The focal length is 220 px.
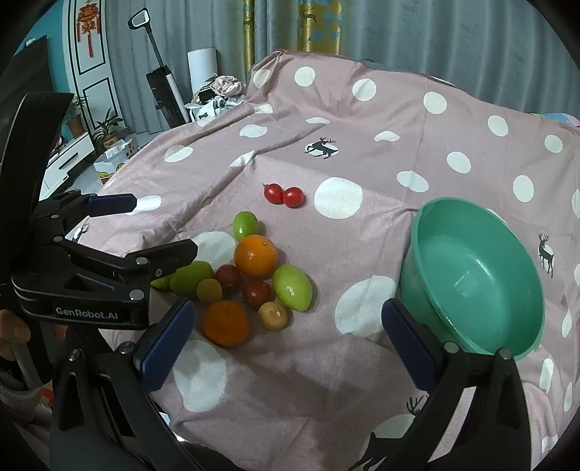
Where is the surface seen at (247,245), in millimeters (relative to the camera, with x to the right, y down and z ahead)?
(-45, 9, 225)

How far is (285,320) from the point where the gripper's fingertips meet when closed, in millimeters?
76

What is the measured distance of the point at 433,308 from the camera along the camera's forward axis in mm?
138

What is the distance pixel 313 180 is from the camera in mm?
331

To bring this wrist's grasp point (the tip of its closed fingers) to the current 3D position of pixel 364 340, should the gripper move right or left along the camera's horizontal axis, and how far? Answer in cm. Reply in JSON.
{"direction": "right", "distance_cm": 5.8}

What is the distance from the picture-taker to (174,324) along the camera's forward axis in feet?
0.266

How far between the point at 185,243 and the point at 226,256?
0.134 meters

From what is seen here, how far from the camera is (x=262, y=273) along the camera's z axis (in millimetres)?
222

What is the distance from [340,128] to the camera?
52.7 centimetres

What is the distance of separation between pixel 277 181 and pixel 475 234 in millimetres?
313

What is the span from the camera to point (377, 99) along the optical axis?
1.605 ft

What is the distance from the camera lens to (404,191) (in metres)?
0.351

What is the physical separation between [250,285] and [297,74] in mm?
650

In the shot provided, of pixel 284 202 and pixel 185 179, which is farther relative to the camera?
pixel 185 179

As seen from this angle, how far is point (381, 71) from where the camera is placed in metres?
0.456

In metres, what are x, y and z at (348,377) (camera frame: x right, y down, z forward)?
(0.043, 0.107, 0.140)

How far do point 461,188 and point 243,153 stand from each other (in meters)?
0.472

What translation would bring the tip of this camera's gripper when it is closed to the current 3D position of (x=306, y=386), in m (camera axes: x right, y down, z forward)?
(0.011, 0.079, 0.015)

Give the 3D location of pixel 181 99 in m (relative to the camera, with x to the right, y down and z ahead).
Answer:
(-0.720, -0.901, 1.118)

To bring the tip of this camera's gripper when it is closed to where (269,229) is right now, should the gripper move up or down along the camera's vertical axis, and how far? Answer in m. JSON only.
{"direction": "up", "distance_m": 0.046}

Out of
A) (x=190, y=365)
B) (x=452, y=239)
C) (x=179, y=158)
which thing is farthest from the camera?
(x=179, y=158)

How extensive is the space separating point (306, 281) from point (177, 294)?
13.3cm

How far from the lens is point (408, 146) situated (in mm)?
450

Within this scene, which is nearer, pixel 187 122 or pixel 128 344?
pixel 128 344

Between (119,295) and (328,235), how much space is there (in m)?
0.248

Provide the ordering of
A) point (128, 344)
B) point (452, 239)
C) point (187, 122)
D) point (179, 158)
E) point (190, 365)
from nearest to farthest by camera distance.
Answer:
1. point (128, 344)
2. point (190, 365)
3. point (452, 239)
4. point (179, 158)
5. point (187, 122)

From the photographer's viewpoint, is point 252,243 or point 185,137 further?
point 185,137
